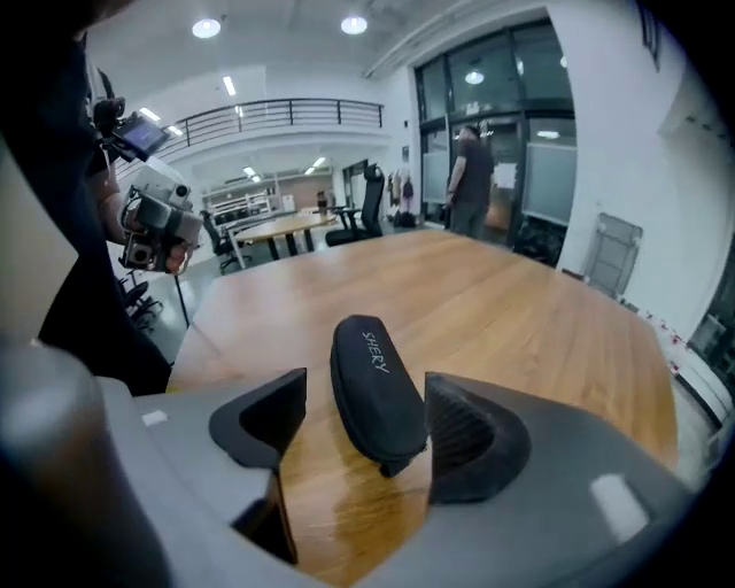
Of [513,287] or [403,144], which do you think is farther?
[403,144]

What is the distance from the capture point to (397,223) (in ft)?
12.664

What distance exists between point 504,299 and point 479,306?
73mm

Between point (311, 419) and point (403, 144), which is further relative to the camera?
point (403, 144)

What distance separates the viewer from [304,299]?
14.26 inches

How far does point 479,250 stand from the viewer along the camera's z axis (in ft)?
1.823

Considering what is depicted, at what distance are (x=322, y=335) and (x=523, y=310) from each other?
0.372m

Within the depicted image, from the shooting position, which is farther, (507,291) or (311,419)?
(507,291)

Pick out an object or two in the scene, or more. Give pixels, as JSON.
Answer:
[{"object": "glass wall", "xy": [549, 167]}, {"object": "case", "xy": [376, 385]}]

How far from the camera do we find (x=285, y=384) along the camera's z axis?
6.8 cm

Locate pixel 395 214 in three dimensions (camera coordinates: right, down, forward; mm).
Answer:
(741, -1784, 3897)

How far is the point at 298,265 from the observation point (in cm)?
53.0

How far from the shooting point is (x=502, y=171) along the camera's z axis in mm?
2104

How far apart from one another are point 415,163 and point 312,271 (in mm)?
4195

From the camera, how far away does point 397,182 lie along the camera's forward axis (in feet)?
11.907

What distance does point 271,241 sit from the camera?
1432mm

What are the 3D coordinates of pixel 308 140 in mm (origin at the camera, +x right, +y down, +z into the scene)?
(-1245, -3322, 3087)

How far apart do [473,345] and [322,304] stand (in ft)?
0.895
